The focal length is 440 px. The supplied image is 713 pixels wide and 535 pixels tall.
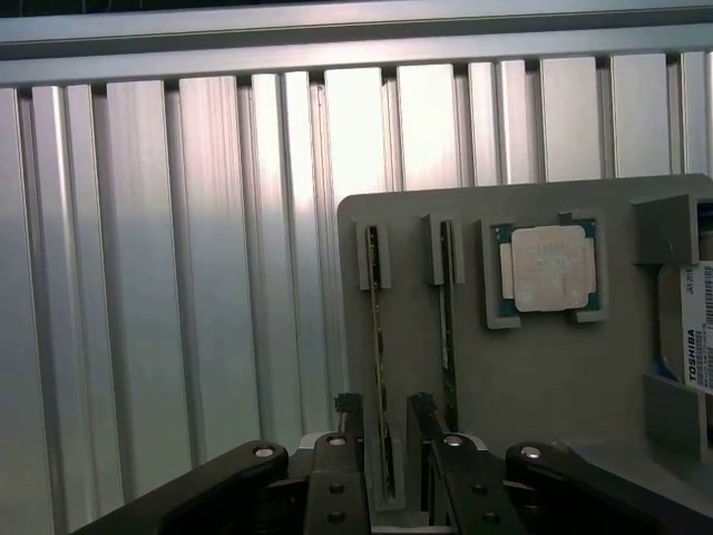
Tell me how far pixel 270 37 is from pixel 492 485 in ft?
0.795

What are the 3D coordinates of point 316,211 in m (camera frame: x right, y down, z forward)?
(-0.021, -0.034, 0.243)

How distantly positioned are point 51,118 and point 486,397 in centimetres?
28.3

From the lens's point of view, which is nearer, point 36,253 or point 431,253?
point 431,253

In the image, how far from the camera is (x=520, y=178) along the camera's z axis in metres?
0.243

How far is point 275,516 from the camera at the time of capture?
9.7cm

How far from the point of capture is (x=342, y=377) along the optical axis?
0.799 feet

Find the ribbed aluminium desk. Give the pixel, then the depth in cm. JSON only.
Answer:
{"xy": [167, 279], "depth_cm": 24.2}

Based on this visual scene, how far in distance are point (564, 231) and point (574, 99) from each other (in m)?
0.080

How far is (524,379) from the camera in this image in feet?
0.778

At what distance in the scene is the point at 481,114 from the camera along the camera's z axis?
243mm

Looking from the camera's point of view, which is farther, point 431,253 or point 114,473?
point 114,473

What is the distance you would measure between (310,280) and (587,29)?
0.211m

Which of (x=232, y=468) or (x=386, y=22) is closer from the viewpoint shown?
(x=232, y=468)

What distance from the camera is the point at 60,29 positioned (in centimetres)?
23.7

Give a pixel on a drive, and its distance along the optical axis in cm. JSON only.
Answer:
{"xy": [694, 333], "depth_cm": 20.8}

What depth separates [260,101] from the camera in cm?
24.2

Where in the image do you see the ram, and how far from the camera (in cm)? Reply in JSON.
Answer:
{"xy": [380, 322], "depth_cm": 23.5}

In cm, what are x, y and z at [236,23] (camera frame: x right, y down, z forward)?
(-6.5, -13.7, 23.8)

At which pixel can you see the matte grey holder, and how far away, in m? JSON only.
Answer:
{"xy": [536, 389], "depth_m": 0.238}

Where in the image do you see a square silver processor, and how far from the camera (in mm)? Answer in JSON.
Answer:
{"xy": [549, 268], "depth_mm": 223}

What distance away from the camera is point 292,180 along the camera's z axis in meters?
0.242
